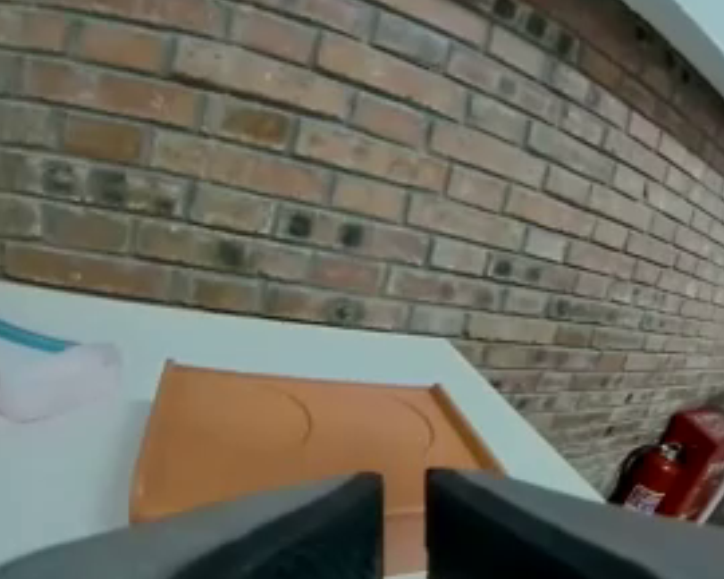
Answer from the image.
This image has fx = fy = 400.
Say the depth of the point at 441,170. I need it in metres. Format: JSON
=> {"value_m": 0.596}
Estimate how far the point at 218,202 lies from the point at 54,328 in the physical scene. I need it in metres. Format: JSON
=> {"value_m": 0.253}
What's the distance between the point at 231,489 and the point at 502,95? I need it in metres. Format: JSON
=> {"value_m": 0.630}
